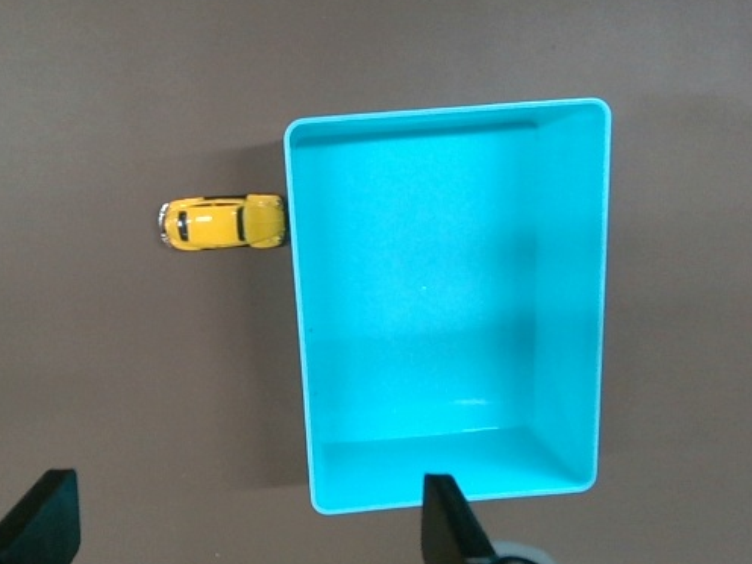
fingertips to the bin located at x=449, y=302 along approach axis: 38.7 centimetres
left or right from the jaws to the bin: Right
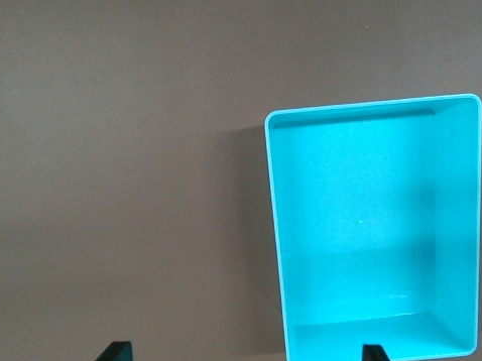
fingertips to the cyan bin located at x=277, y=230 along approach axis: 30.9 centimetres
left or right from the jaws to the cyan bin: Right
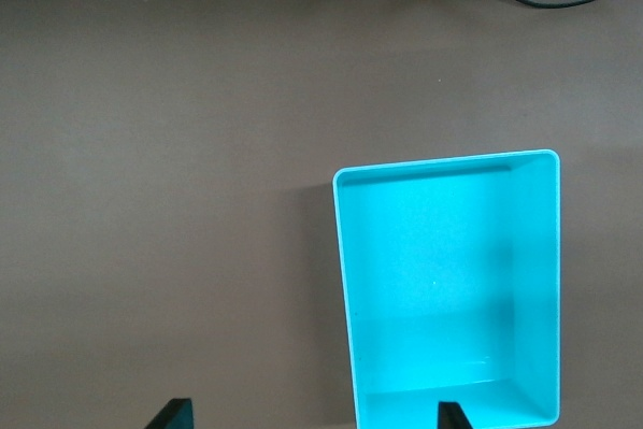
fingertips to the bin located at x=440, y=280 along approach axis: 39.0 centimetres
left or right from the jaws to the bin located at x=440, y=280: Right
